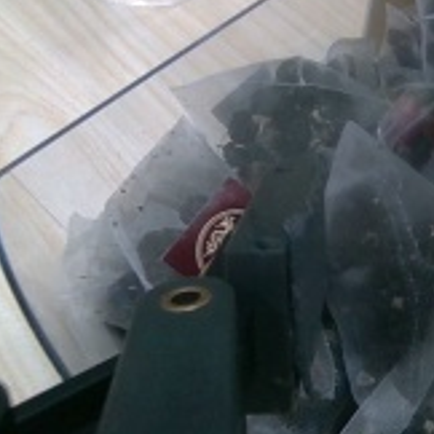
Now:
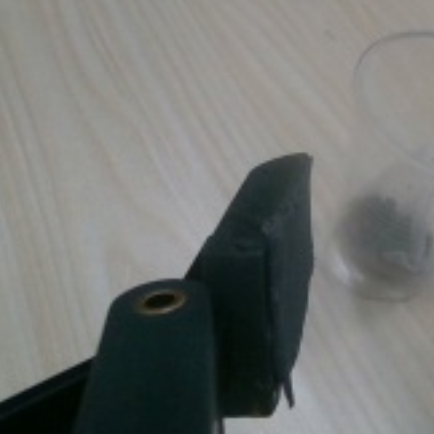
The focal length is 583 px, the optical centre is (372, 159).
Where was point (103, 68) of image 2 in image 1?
out of view
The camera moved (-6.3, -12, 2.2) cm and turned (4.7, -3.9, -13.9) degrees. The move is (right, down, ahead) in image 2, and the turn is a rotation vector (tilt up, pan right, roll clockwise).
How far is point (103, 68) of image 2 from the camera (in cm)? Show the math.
Match in image 1: out of view, so can't triangulate
Depth ~ 28.0 cm
